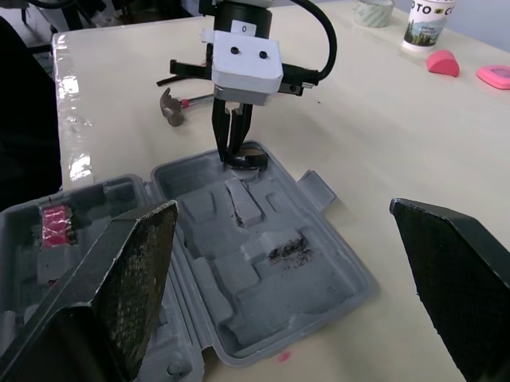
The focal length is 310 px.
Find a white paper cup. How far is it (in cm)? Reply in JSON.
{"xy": [429, 15], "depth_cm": 50.5}
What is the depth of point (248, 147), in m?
0.320
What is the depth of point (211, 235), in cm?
26.0
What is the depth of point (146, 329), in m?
0.073
